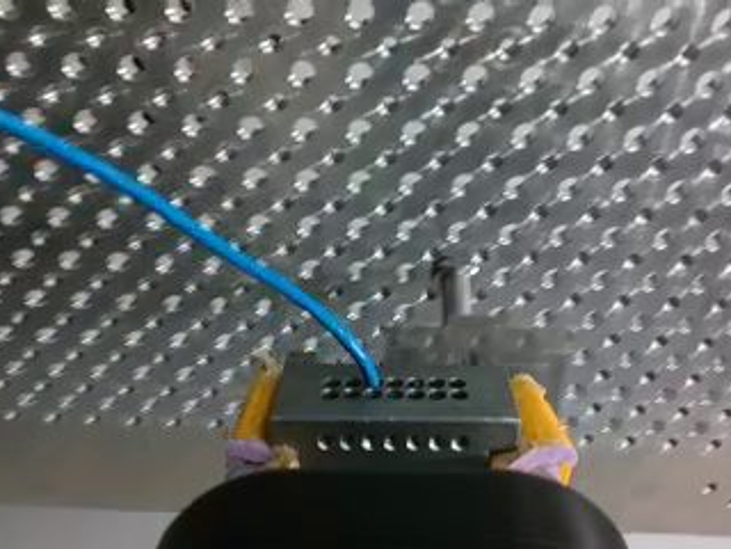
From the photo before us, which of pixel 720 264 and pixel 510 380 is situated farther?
pixel 720 264

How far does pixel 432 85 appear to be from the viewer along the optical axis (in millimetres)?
239

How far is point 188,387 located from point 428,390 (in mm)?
218

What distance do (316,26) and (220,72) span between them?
3.8 centimetres

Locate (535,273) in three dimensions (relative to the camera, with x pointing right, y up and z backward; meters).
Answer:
(0.069, 0.000, -0.275)

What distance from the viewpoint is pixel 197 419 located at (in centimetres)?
33.1

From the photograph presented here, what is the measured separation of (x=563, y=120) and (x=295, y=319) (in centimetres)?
13.5

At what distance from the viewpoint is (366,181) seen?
0.26 m

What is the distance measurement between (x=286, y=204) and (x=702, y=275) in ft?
0.55

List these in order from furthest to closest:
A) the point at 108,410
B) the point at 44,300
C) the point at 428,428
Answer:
the point at 108,410 > the point at 44,300 > the point at 428,428

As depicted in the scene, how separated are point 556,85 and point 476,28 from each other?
1.33 inches

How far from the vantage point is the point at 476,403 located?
121mm

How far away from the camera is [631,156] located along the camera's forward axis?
0.808ft

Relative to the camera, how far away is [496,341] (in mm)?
294

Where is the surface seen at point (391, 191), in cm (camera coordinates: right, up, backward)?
(1.0, 3.2, -26.1)

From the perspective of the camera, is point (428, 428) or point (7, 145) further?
point (7, 145)

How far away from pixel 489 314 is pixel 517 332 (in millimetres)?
15

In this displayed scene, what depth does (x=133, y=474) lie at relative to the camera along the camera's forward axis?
1.163 ft

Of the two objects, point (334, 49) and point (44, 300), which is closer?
point (334, 49)

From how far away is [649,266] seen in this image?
26.9 cm

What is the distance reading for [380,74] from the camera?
0.24 m

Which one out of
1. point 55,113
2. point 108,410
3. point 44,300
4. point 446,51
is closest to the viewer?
point 446,51

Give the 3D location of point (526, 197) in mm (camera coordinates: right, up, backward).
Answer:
(61, 29, -258)
